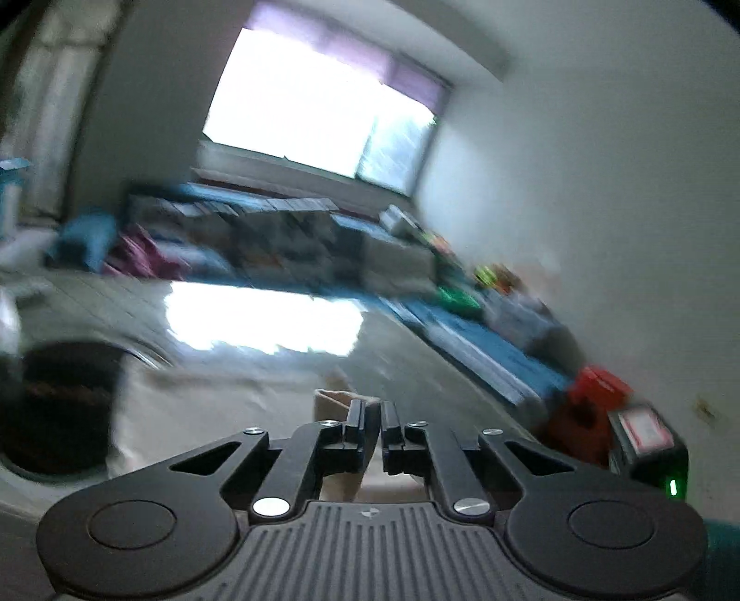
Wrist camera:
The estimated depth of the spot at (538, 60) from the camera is 1.96 meters.
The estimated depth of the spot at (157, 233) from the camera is 1.46 meters.
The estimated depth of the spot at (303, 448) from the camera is 0.09 meters.
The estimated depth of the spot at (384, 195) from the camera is 3.03 meters.
